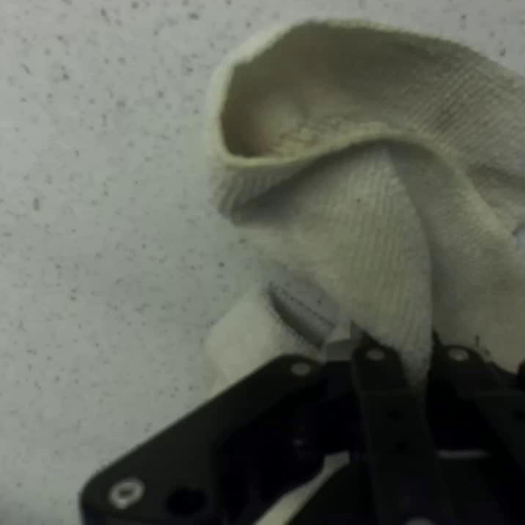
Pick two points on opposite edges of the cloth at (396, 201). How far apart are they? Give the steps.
Actual size ≈ 7.8 cm
Edges: (362, 329), (440, 39)
Size in pixels = √((440 - 362)² + (329 - 39)²) = 300 px
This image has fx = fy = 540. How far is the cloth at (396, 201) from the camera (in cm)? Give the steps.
Distance from the camera = focal length × actual size / size in pixels = 540 × 7.8 / 300 = 14.0 cm
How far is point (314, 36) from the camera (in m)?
0.136
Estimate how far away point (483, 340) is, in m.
0.177
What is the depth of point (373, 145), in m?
0.144
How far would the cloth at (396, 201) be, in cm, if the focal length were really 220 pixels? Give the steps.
Distance from the camera = focal length × actual size / size in pixels = 220 × 7.8 / 300 = 5.7 cm
